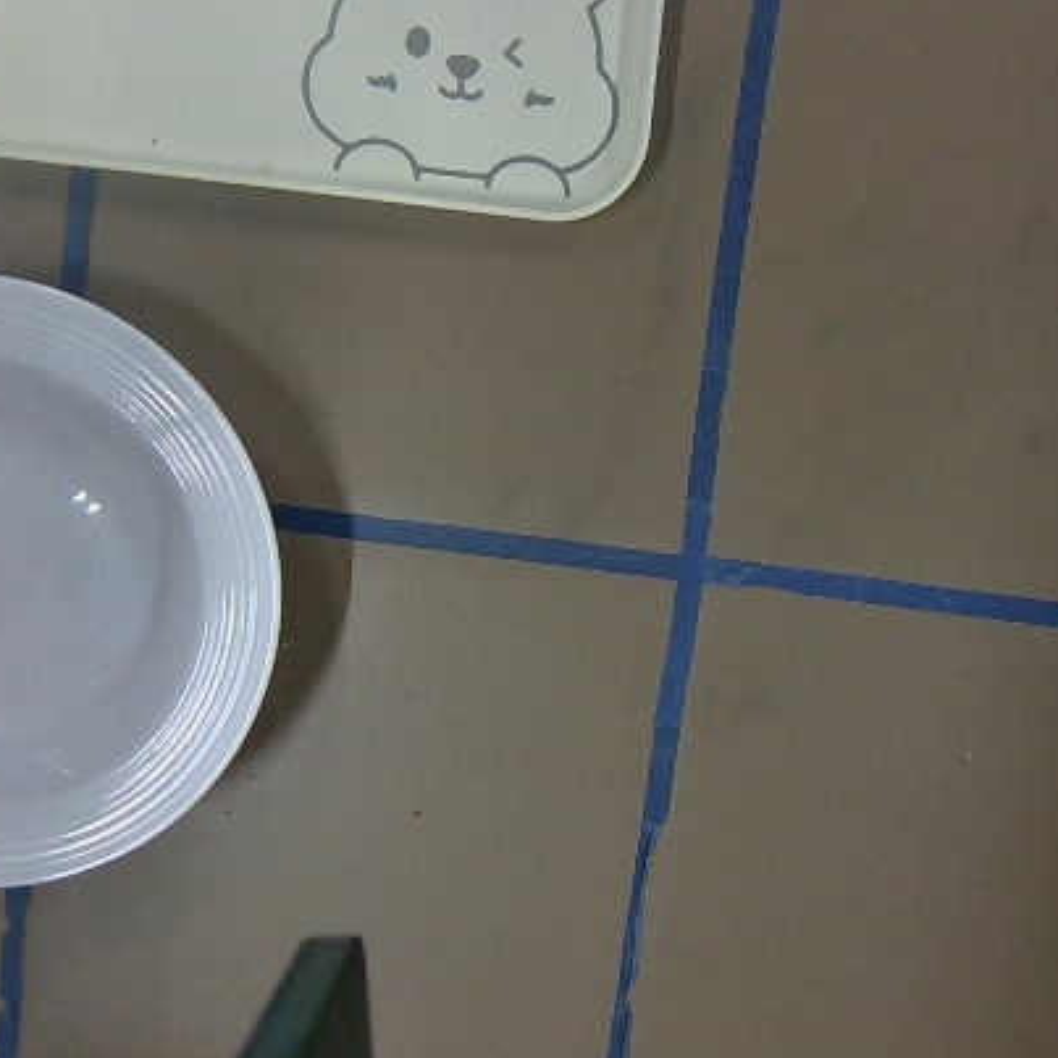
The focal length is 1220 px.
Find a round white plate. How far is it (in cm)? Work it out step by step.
Location: (38, 555)
Opposite edges: (38, 287), (38, 880)
Size in the image = 880 - 287 = 593 px
Physical size: about 21.6 cm
Depth = focal length * physical size / size in the image = 1220 * 21.6 / 593 = 44.4 cm
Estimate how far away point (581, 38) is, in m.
0.45
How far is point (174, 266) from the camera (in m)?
0.46
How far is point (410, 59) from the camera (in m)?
0.45
